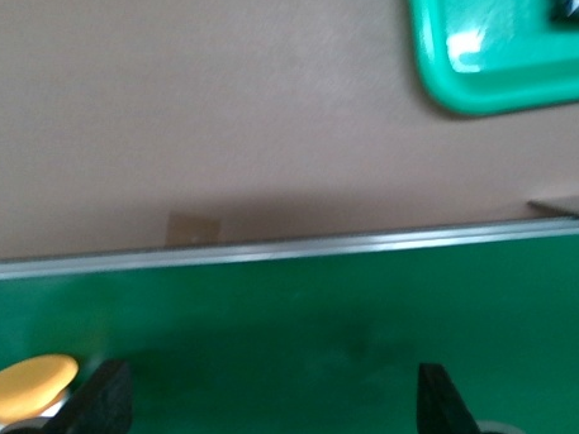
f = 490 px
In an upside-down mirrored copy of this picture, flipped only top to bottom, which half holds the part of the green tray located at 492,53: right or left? right
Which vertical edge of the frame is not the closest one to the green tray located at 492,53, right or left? left
